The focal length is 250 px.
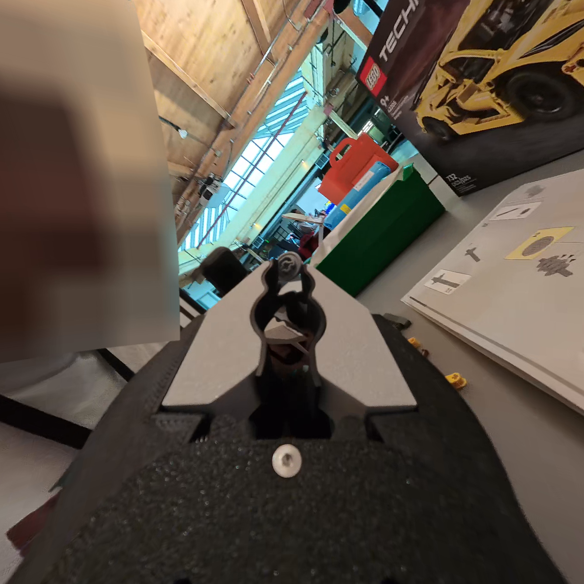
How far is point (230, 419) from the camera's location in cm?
6.0

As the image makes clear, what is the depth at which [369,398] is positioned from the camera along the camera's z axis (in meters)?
0.065

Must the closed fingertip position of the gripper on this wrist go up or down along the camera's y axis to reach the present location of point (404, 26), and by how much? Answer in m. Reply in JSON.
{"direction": "up", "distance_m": 0.292}

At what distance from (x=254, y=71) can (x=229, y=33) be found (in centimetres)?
68.1

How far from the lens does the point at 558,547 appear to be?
101mm

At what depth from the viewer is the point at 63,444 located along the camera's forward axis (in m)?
0.231

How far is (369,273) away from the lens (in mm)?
477

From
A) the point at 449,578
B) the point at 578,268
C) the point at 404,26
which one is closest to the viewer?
the point at 449,578

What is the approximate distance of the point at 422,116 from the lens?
351mm

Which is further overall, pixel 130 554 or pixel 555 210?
pixel 555 210

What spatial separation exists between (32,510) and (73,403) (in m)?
0.084

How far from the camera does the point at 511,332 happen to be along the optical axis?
0.537 ft

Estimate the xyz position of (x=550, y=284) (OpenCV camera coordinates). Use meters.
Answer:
(0.180, -0.005, 0.171)

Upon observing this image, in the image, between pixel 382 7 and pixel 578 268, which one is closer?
pixel 578 268

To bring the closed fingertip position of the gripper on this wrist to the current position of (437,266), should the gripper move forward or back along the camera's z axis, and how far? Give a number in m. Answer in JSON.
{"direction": "forward", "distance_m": 0.174}

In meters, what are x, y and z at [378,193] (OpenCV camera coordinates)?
(0.157, -0.178, 0.442)

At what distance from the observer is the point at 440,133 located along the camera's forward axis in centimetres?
35.1

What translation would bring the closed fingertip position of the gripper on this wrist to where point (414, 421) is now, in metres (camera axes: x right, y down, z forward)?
(0.031, 0.047, -0.092)

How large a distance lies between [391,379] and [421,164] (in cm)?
106.6

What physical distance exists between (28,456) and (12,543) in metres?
0.058

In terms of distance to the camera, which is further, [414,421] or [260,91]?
[260,91]

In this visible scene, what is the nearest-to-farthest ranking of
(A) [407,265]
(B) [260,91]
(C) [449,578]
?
1. (C) [449,578]
2. (A) [407,265]
3. (B) [260,91]

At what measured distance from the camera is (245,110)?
4.530 m

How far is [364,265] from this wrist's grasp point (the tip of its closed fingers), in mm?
349

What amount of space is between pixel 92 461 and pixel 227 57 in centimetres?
514.2

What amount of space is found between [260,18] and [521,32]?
4662mm

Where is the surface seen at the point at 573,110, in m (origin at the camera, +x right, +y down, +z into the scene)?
(0.272, -0.176, 0.237)
